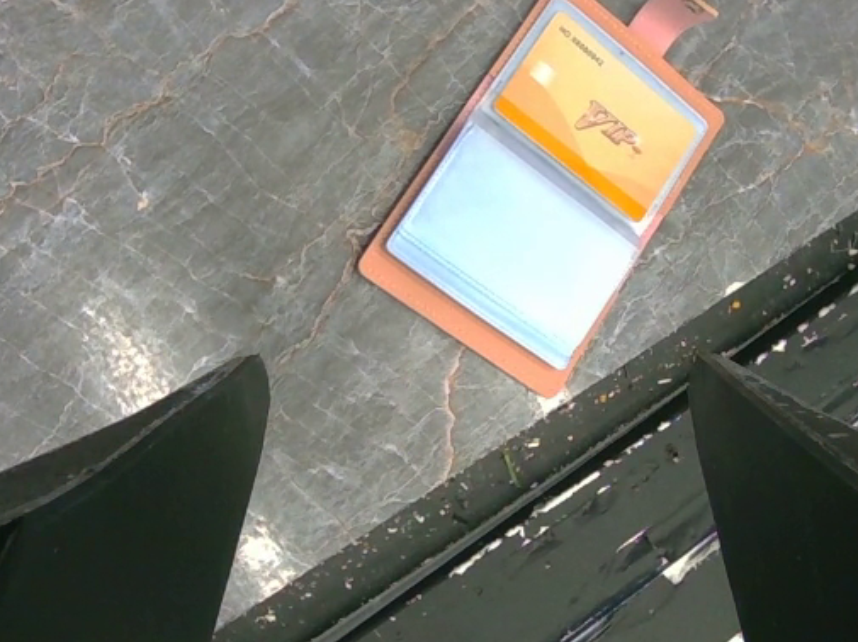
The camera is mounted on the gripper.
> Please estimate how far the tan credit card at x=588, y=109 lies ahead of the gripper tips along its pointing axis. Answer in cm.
18.3 cm
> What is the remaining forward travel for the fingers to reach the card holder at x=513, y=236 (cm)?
13.2 cm
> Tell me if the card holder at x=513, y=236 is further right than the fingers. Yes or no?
Yes
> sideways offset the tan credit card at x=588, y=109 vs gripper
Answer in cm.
Right: 4.7 cm
